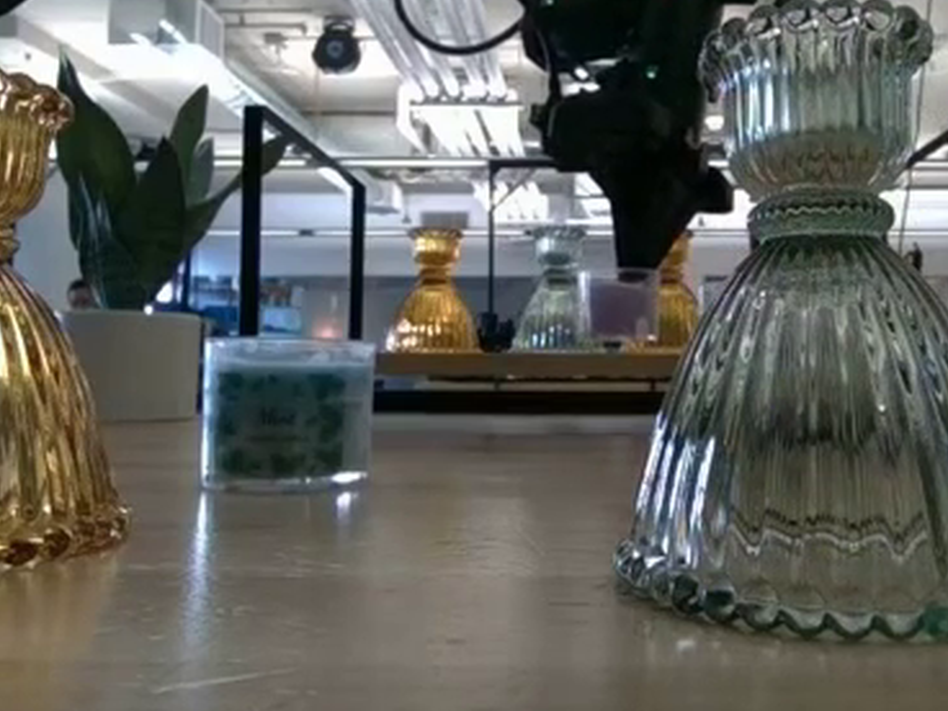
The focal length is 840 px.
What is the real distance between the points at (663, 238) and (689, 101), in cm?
8.8
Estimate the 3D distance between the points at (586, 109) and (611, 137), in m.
0.024
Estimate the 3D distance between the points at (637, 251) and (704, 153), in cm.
8.3
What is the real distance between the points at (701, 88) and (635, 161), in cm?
7.1
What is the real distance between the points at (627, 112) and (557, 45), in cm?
14.4
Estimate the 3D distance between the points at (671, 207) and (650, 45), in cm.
10.5
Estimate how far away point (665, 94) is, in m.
0.526
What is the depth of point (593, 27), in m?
0.557
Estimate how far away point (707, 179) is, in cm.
59.1
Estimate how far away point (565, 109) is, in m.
0.476
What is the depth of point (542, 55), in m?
0.594
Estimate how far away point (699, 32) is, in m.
0.534
